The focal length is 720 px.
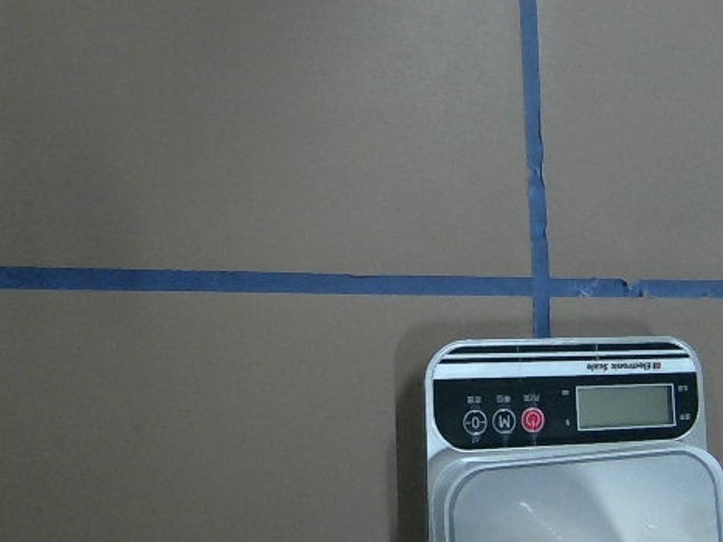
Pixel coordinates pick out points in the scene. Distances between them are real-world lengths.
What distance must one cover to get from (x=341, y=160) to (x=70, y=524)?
0.677ft

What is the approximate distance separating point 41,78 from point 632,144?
0.302 metres

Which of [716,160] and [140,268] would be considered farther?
[716,160]

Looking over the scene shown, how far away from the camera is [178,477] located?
326mm

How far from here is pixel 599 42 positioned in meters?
0.396

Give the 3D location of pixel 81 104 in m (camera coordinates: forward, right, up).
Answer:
(0.335, -0.129, 0.077)

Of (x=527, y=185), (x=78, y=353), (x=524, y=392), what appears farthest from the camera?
(x=527, y=185)

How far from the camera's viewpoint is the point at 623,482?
336mm

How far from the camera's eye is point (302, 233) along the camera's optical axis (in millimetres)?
350

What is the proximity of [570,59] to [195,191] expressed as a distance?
213 mm

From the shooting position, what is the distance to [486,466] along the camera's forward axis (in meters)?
0.321

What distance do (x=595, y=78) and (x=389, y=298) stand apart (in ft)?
0.556

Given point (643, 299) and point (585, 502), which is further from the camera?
point (643, 299)

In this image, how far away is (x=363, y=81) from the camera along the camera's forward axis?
365mm

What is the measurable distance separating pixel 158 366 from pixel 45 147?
4.38 inches

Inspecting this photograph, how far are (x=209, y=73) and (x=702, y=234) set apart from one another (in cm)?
27.7

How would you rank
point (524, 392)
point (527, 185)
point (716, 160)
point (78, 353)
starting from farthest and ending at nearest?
point (716, 160), point (527, 185), point (524, 392), point (78, 353)

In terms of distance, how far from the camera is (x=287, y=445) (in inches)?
13.29

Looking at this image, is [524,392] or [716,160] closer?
[524,392]

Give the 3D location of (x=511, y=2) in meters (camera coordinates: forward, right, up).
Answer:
(0.387, 0.081, 0.145)

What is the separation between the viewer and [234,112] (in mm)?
349

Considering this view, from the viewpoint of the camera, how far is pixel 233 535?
328mm

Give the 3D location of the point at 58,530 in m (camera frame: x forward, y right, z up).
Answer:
(0.314, -0.131, -0.112)
